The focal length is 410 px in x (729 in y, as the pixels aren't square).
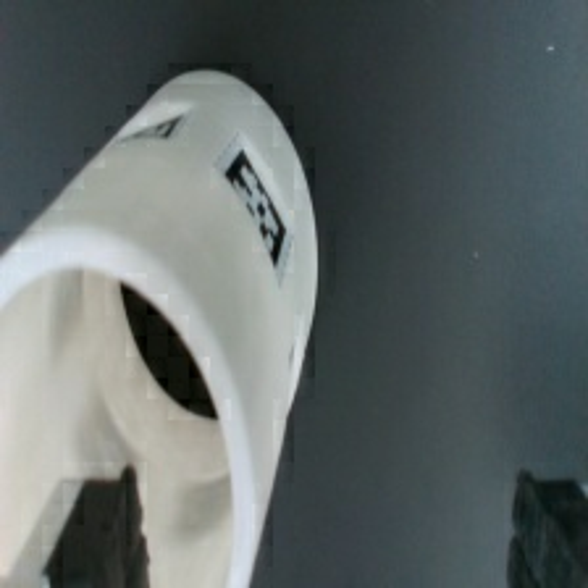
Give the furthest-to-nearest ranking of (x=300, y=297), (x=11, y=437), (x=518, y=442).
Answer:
1. (x=518, y=442)
2. (x=300, y=297)
3. (x=11, y=437)

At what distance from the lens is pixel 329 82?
16.5 centimetres

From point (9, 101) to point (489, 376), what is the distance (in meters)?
0.21

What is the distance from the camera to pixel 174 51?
0.539 ft

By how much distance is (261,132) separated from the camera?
0.14m

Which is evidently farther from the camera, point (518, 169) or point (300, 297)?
point (518, 169)

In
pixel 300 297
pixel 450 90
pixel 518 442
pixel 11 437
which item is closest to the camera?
pixel 11 437

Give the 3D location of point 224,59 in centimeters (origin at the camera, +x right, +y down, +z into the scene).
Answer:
(-2.9, -5.1, 16.4)

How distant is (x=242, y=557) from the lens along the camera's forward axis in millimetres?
81

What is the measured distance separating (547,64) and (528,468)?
9.8 centimetres

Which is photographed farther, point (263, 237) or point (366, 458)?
point (366, 458)

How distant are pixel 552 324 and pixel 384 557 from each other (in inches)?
3.71

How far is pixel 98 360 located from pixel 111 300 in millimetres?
22

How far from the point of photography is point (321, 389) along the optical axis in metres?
0.18

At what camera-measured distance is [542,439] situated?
185 millimetres

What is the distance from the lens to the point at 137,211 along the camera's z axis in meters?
0.08

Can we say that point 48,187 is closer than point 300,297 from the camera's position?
No

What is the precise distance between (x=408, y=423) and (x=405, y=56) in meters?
0.09

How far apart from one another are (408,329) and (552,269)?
6.1 centimetres

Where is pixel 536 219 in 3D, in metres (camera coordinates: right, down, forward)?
(0.098, -0.016, 0.171)

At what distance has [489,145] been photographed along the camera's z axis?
16.7 cm

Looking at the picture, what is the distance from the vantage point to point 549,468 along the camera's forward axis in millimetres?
187

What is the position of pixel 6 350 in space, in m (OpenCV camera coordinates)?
(-0.065, 0.008, 0.093)
